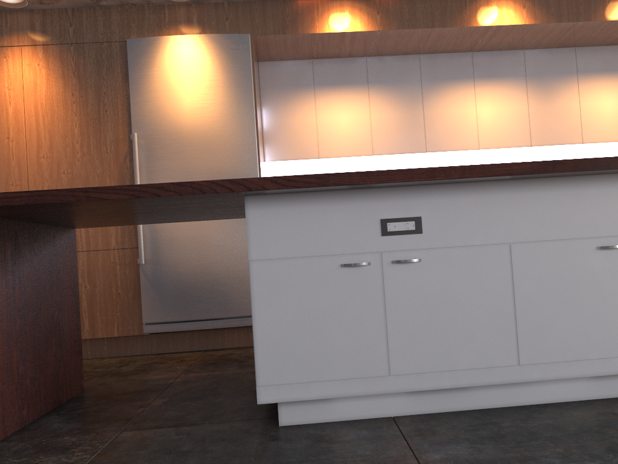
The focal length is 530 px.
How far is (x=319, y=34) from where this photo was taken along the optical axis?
4.27 meters

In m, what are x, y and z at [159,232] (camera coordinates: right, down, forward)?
(-1.31, -0.09, 4.07)

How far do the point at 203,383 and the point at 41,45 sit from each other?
2998 mm

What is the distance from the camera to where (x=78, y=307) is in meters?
3.00

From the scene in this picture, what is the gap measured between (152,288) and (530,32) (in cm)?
375

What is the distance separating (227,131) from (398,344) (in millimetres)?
2619

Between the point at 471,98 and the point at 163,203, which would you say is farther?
the point at 471,98

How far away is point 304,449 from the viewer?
1.83 m

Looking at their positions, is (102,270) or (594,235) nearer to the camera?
(594,235)

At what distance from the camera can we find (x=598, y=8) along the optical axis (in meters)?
4.38

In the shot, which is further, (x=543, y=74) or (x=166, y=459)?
(x=543, y=74)

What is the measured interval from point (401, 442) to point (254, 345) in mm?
646

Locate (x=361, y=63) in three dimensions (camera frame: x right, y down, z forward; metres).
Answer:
(0.27, -1.62, 4.81)

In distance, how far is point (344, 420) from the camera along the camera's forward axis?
212 cm

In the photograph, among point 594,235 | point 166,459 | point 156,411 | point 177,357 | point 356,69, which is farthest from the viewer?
point 356,69

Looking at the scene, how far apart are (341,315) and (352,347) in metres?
0.13

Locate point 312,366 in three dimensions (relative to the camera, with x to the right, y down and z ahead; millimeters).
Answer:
(-72, 474, 2066)

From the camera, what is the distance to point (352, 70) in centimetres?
481

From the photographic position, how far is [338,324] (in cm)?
208

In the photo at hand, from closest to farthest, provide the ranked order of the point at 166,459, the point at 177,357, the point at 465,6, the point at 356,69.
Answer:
the point at 166,459 < the point at 177,357 < the point at 465,6 < the point at 356,69

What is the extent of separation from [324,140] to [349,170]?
405mm

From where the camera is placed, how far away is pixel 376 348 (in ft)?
6.83

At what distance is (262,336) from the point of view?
6.75 feet
